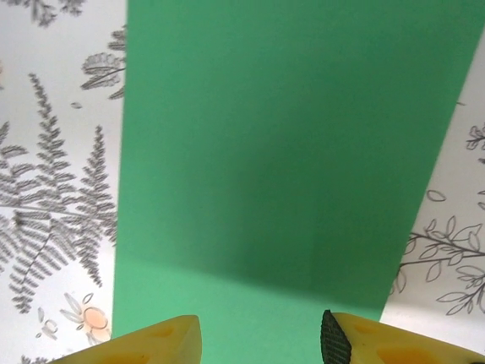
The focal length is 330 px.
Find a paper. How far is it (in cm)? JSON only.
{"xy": [57, 52], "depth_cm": 10.4}
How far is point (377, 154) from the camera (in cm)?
9.3
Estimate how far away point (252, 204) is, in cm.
10.5
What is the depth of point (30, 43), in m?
0.105
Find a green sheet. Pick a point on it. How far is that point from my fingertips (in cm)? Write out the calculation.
Where the fingertips would meet: pixel (263, 328), depth ≈ 9.3 cm
Green sheet: pixel (286, 122), depth ≈ 9.6 cm
Forward = object depth - fingertip depth = 9.6 - 9.3 = 0.3 cm
Right of the fingertips ≈ 0.7 cm
Down from the fingertips ≈ -5.9 cm
Total distance = sqrt(forward^2 + right^2 + down^2) = sqrt(0.3^2 + 0.7^2 + (-5.9)^2) = 5.9 cm
